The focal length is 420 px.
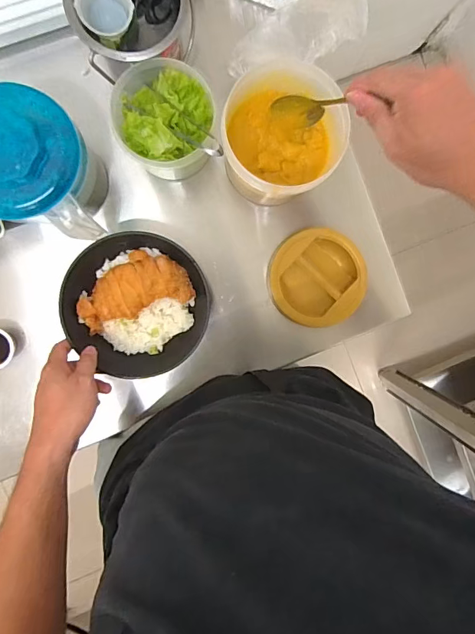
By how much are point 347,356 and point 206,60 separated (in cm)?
101.7

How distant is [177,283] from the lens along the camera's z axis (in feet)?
1.800

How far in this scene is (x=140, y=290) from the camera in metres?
0.549

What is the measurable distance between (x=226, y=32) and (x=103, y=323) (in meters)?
0.478

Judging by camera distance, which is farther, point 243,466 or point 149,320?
point 149,320

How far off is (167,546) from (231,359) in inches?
15.44

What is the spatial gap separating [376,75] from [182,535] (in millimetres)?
358

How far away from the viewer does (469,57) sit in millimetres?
1187

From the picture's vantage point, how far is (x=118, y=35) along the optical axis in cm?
49.0

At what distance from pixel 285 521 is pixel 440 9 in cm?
141.2

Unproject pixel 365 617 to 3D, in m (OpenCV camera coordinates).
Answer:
(0.059, 0.136, 0.202)

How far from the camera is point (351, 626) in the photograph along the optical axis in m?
0.201

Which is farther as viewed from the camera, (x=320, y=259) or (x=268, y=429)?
(x=320, y=259)

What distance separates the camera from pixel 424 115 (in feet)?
0.959

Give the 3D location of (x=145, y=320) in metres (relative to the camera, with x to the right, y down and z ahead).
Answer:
(-0.121, 0.004, 0.570)

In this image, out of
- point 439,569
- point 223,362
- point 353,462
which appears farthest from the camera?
point 223,362

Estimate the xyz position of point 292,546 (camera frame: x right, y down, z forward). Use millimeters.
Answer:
(30, 125, 241)

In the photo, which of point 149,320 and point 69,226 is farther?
point 149,320

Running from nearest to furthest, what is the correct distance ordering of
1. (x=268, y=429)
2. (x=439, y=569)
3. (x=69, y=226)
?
(x=439, y=569) < (x=268, y=429) < (x=69, y=226)

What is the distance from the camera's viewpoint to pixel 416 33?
1.194 metres

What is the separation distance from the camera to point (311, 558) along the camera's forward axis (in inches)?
9.16

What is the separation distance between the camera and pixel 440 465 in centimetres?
127.8

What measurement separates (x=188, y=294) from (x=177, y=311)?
31 millimetres
